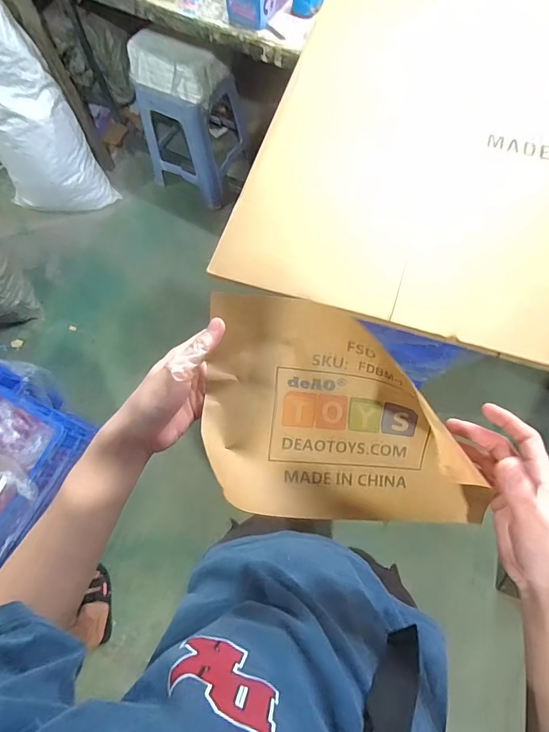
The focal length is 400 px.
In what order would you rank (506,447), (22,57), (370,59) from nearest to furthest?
(506,447) → (370,59) → (22,57)

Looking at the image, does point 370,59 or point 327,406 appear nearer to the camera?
point 327,406

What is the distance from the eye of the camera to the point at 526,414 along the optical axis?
4.828 feet

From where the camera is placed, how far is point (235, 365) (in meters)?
0.39

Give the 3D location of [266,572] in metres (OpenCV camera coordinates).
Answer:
(-0.009, 0.231, 0.446)

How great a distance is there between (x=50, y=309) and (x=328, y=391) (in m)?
1.59

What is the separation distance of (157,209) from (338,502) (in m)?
1.75

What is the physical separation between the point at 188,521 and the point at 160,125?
5.672 ft

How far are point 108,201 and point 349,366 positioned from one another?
184.1 cm

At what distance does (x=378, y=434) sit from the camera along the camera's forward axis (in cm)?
40.2

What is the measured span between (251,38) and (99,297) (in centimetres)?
106.0

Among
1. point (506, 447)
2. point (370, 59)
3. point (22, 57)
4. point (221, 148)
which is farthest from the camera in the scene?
point (221, 148)

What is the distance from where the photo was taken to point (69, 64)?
59.24 inches

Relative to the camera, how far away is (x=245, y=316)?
0.39 metres

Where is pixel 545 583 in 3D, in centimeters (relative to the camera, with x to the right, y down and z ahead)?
(21.6, 17.4, 31.9)

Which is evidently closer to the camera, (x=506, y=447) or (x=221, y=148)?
(x=506, y=447)

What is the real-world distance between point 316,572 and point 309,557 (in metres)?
0.05

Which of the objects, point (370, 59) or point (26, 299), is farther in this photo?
point (26, 299)

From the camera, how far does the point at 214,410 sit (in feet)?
1.26

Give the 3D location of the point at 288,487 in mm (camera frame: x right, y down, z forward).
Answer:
(13, 115, 378)

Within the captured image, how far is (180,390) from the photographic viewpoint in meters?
0.34

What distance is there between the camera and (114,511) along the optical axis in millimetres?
352

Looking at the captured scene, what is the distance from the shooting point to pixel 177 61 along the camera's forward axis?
4.502 feet
